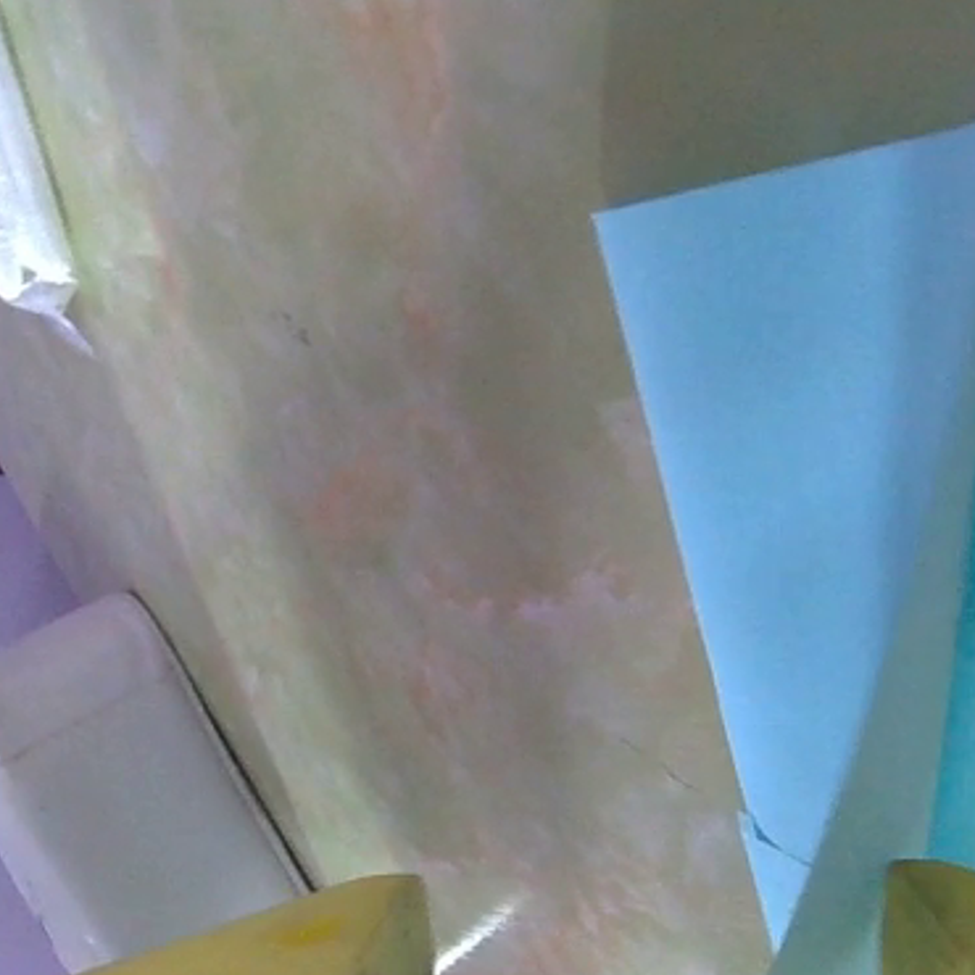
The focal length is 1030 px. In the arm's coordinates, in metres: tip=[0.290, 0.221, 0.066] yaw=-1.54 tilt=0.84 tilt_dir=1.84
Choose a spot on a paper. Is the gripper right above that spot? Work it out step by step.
Paper: pixel (902, 446)
Where the gripper would land: (937, 677)
Gap right in the picture ~ -0.010 m
Gap up in the picture ~ 0.024 m
Picture right, in the arm's axes = (cos(yaw), sin(yaw)) = (cos(-1.54), sin(-1.54)) = (0.031, -1.000)
Picture up, in the arm's axes = (-sin(yaw), cos(yaw)) = (1.000, 0.031)
Move = gap right * picture right + gap up * picture up = -0.010 * (0.031, -1.000) + 0.024 * (1.000, 0.031) = (0.024, 0.011) m
Goal = tip + move = (0.290, 0.221) + (0.024, 0.011) = (0.314, 0.232) m
Length of the move = sqrt(0.024**2 + 0.011**2) = 0.026 m
Lined up (within 0.02 m)? 0.026 >= 0.02, so no
